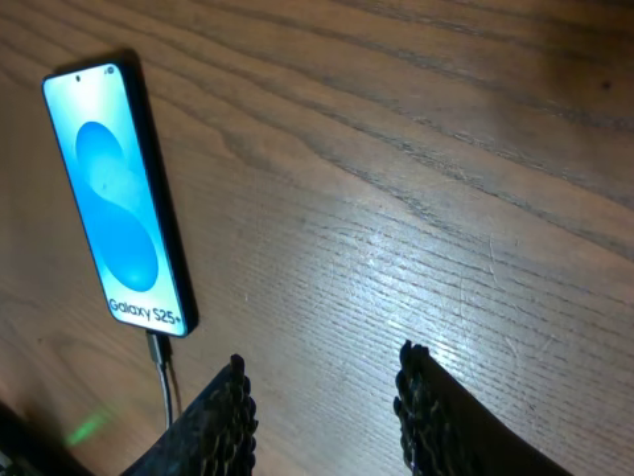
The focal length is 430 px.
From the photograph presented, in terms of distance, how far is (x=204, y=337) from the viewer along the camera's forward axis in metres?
0.259

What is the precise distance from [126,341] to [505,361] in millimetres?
249

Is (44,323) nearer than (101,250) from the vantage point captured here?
No

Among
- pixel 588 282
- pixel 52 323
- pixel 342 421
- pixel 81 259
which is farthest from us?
pixel 52 323

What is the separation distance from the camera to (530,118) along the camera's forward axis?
139 mm

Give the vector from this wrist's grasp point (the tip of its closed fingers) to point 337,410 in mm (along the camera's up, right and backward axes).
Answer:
(-57, 12, -132)

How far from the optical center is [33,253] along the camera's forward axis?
1.057 feet

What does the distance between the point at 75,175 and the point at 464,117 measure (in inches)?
8.50

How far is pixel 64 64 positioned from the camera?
0.769ft

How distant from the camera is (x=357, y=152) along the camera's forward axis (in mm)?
171

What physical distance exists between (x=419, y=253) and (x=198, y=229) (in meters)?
0.118

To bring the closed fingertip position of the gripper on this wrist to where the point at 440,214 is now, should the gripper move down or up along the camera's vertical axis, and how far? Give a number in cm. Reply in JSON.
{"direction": "up", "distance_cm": 4.3}

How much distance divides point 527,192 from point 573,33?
0.050m

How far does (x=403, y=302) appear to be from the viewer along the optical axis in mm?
185

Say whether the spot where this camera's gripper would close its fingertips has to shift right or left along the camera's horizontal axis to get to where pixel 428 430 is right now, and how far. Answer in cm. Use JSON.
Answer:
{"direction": "right", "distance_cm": 2.0}

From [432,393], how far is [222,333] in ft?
0.629

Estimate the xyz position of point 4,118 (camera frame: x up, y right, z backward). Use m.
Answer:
(0.080, -0.208, -0.279)

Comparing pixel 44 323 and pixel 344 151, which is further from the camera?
pixel 44 323

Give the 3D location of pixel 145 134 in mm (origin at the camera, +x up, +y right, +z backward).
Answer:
(53, -88, -218)

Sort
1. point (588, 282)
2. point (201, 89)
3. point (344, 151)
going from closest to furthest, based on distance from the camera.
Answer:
point (588, 282) → point (344, 151) → point (201, 89)

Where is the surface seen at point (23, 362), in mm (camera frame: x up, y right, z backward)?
(-120, -283, -405)

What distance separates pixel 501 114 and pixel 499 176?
21mm

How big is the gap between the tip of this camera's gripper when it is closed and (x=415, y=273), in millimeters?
95

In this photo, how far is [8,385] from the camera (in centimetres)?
44.4

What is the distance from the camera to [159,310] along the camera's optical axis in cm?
25.5

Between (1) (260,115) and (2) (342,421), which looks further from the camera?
(2) (342,421)

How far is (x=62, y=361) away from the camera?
362mm
